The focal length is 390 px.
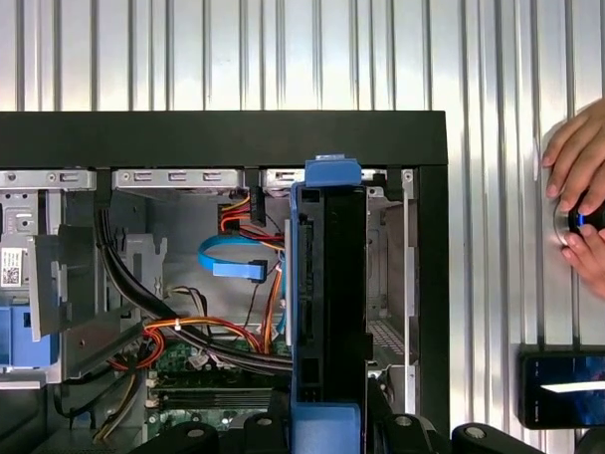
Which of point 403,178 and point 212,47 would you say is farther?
point 212,47

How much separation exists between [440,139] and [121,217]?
0.273m

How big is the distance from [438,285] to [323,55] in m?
0.291

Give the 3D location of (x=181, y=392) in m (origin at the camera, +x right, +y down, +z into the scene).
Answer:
(-0.121, 0.166, 0.392)

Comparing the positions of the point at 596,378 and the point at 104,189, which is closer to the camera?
the point at 104,189

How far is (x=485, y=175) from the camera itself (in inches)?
16.79

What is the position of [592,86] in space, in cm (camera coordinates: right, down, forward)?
(31.9, -15.5, 42.7)

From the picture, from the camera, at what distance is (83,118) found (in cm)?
24.5

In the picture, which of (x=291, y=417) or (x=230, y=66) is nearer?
(x=291, y=417)

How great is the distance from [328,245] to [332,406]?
0.050 m

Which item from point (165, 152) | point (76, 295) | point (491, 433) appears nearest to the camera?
point (491, 433)

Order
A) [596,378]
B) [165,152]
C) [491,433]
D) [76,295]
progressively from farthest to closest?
[596,378], [76,295], [165,152], [491,433]

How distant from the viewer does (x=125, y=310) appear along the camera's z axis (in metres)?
0.353

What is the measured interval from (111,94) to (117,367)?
28.0cm

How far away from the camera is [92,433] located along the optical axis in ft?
1.290

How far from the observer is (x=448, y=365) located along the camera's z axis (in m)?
0.247

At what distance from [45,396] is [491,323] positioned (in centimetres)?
47.7

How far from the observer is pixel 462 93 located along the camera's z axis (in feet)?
1.402

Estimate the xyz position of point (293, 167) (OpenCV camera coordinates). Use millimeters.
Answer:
(-6, -38, 250)

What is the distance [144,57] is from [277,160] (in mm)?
271

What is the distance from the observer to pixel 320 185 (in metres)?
0.125

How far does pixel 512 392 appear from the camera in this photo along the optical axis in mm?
422

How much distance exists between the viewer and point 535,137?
1.404ft
